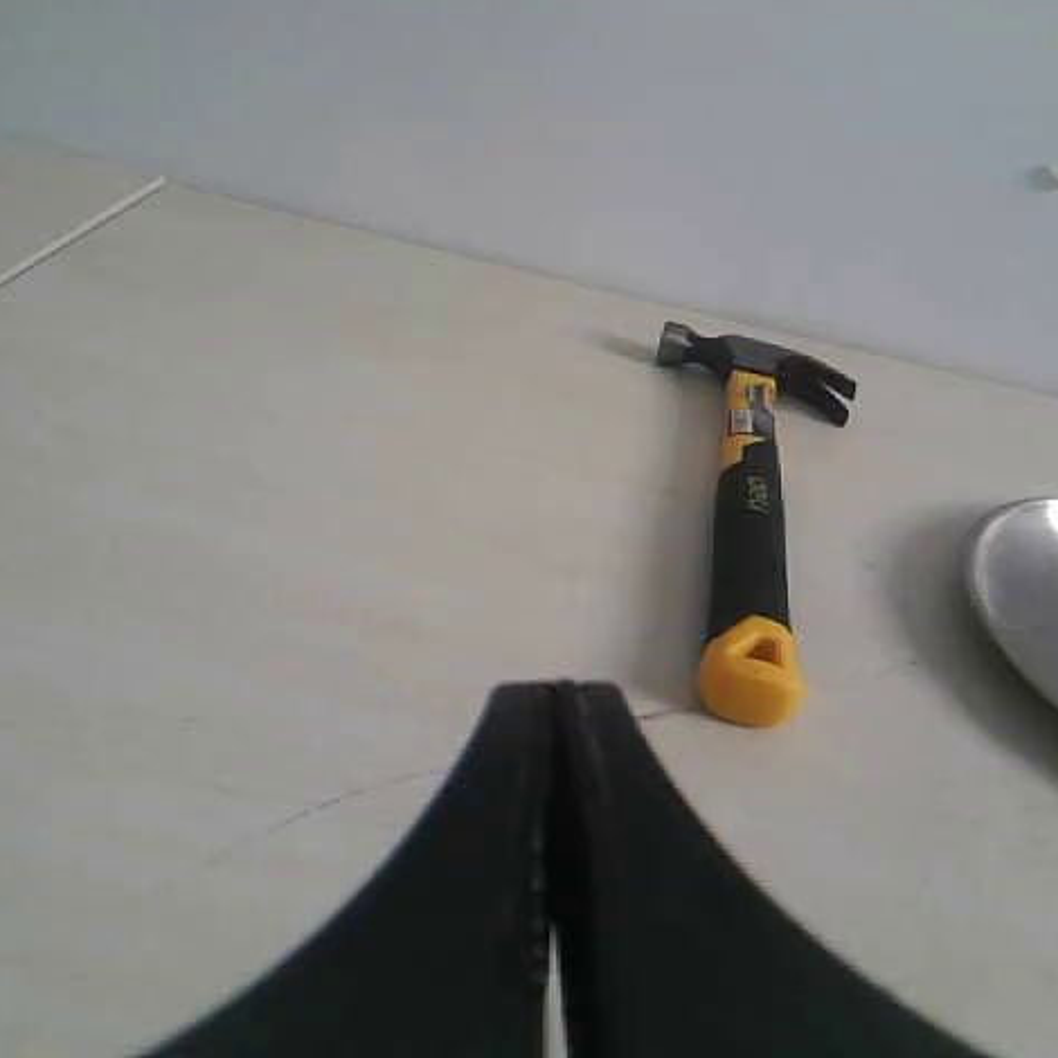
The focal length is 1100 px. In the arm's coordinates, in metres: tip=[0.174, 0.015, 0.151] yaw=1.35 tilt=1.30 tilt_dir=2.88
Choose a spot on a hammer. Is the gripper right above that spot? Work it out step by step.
Hammer: pixel (746, 512)
Spot straight below the gripper: below the picture
Gap right in the picture ≈ 0.109 m
Gap up in the picture ≈ 0.286 m
Picture right, in the arm's axes = (cos(yaw), sin(yaw)) = (cos(1.35), sin(1.35)) = (0.219, 0.976)
Picture up, in the arm's axes = (-sin(yaw), cos(yaw)) = (-0.976, 0.219)
Move = gap right × picture right + gap up × picture up = 0.109 × (0.219, 0.976) + 0.286 × (-0.976, 0.219) = (-0.255, 0.169) m
Goal = tip + move = (0.174, 0.015) + (-0.255, 0.169) = (-0.081, 0.184) m
Distance to move = √((-0.255)² + 0.169²) = 0.306 m
Lined up (within 0.02 m)? 0.306 ≥ 0.02, so no
